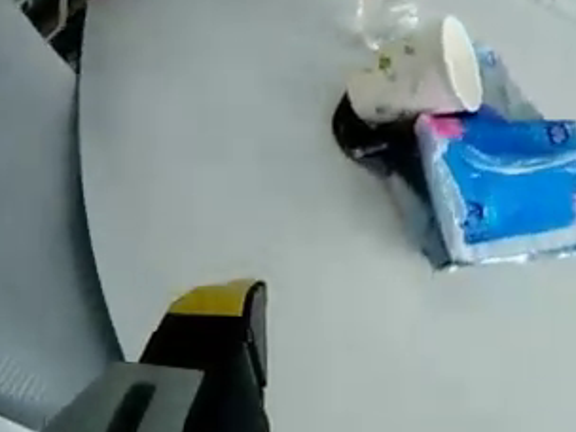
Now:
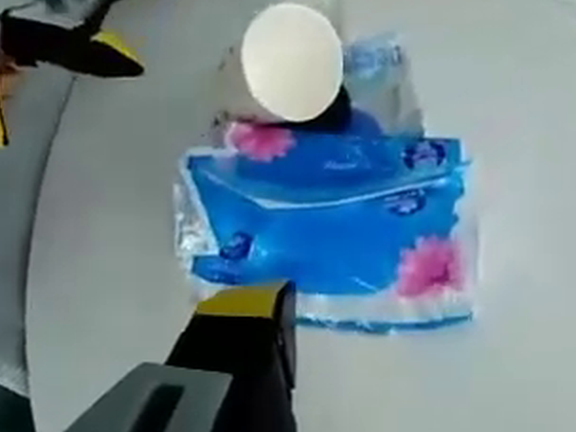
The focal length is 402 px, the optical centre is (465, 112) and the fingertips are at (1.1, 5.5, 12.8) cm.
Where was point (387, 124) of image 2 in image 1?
[505, 114]
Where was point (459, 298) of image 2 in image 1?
out of view
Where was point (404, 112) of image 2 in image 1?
[514, 104]
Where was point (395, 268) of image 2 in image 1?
[574, 208]
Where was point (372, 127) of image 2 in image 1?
[498, 117]
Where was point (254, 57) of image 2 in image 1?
[449, 59]
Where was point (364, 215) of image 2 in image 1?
[556, 176]
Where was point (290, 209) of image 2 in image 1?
[524, 172]
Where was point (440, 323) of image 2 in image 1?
out of view
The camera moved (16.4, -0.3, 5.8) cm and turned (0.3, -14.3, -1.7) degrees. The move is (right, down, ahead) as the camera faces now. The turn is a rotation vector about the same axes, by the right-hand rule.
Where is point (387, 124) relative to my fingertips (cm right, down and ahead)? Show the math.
Match in image 1: (505, 114)
Lens distortion: small
With the camera's turn undone = (505, 114) rotated by (-0.3, 14.3, 1.7) degrees = (611, 119)
Disparity in x = 611 - 387 = 224 px
Pixels from centre = 611 - 465 = 146 px
Depth = (focal length * move right - pixels from centre * move ahead) / disparity = (402 * 16.4 - 146 * 5.8) / 224 = (6592.8 - 846.8) / 224 = 5746 / 224 = 25.7 cm
Right of the camera = (x - centre x) * depth / focal length = (387 - 465) * 25.7 / 402 = -5.0 cm
Down from the camera = (y - centre y) * depth / focal length = (124 - 112) * 25.7 / 402 = 0.8 cm
Offset = (right, down, depth) - fingertips = (-5.0, 0.8, 25.7) - (1.1, 5.5, 12.8) = (-6.1, -4.7, 12.9) cm
Between the fingers? no
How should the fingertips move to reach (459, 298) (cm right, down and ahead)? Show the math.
Match in image 1: out of view, so can't triangulate
Estimated depth ~ 16.7 cm
Right of the camera ~ -0.3 cm
Down from the camera ~ 8.4 cm
Offset = (right, down, depth) - fingertips = (-0.3, 8.4, 16.7) - (1.1, 5.5, 12.8) = (-1.4, 2.9, 3.9) cm
Between the fingers? no
